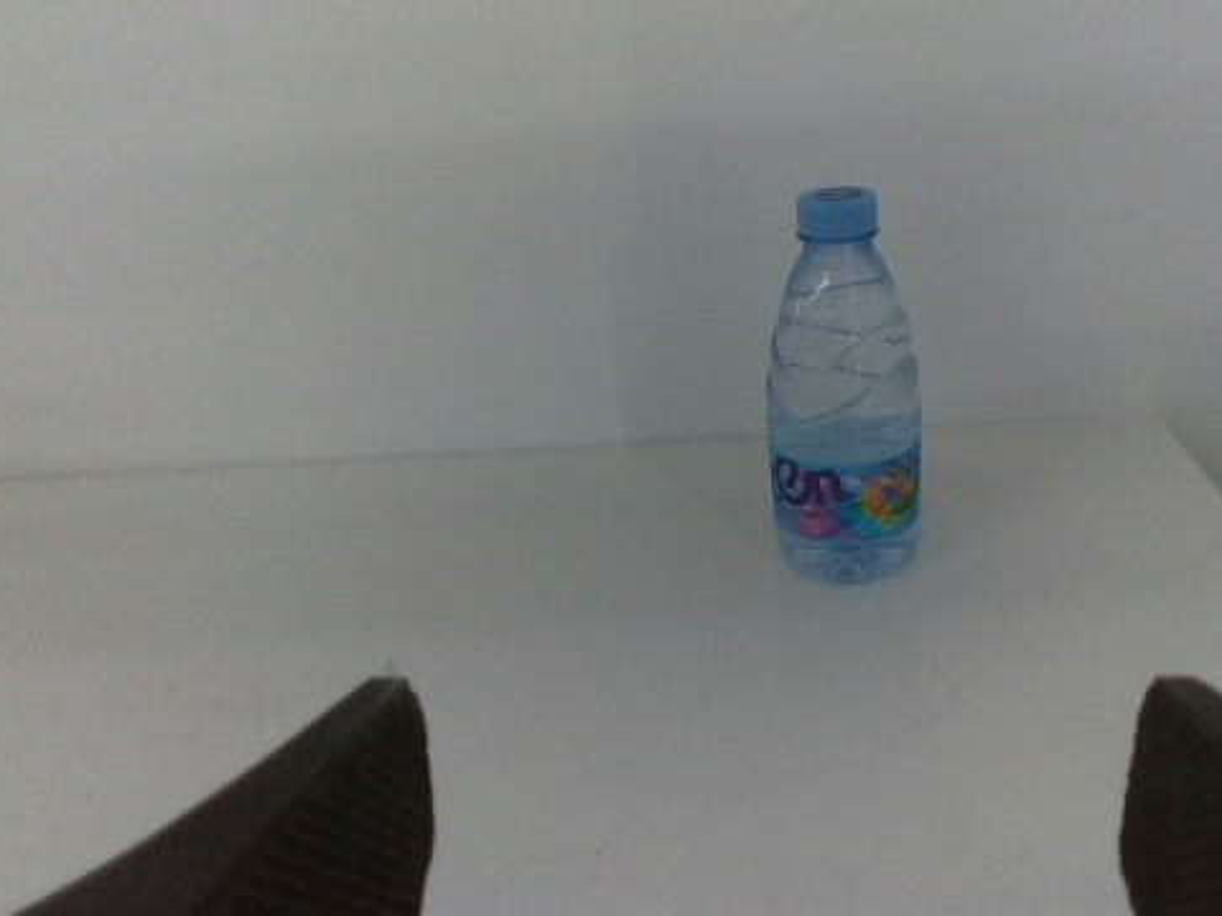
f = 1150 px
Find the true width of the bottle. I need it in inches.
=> 2.5
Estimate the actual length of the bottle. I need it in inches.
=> 6.5
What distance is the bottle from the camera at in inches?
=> 18.4
